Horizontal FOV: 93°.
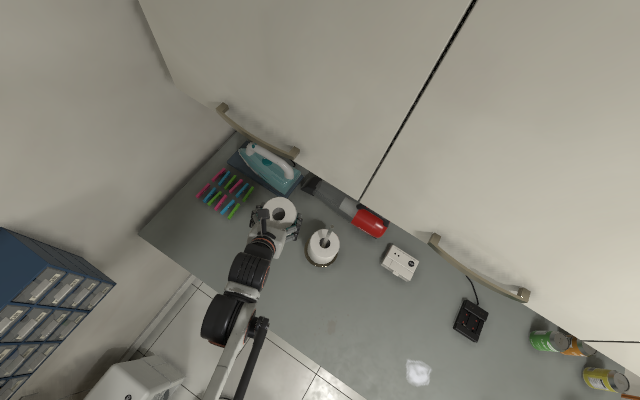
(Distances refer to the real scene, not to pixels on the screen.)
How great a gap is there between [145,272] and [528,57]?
154.2 cm

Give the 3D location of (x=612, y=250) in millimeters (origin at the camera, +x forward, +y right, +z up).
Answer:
(414, 397, -69)

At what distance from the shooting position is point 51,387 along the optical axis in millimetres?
1232

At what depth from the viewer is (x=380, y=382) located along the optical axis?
3.349 feet

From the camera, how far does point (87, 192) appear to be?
852 millimetres

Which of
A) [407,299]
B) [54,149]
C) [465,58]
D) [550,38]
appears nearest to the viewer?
[550,38]

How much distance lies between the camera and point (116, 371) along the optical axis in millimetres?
1275

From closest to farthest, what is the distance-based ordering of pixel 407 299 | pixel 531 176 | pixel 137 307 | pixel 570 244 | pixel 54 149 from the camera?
pixel 531 176, pixel 570 244, pixel 54 149, pixel 407 299, pixel 137 307

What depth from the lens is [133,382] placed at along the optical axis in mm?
1267

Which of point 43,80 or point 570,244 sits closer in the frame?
point 570,244

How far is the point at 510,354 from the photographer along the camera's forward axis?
1103 millimetres

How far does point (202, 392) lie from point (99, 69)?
67.66 inches

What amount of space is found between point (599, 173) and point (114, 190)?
1.12 metres

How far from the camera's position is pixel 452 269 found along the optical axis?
120.7cm

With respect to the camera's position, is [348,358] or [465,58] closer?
[465,58]

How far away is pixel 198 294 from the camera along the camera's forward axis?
190.9 cm

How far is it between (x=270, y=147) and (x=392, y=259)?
714 mm

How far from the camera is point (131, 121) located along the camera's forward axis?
0.85m

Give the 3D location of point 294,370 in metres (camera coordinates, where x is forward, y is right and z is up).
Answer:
(1.802, -0.151, -1.008)

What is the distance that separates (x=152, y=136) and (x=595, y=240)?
1.07 meters

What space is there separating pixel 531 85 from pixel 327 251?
836 millimetres

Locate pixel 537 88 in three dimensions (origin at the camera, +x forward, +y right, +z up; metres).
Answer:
(0.309, 0.220, 0.113)

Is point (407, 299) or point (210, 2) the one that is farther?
point (407, 299)
